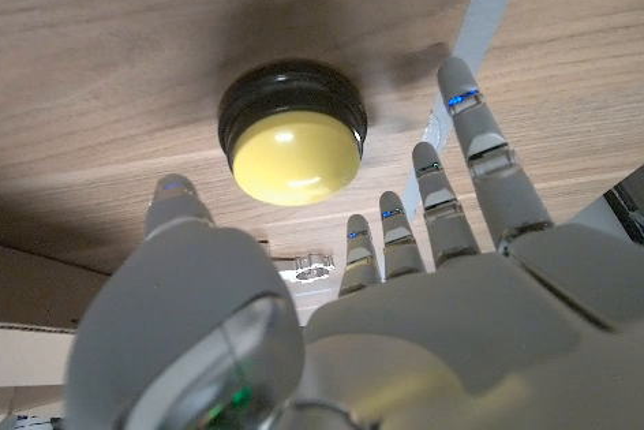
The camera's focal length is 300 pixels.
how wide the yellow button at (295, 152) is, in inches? Approximately 2.7 in.
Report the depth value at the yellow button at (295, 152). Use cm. It's roughly 15.6 cm from the lens.
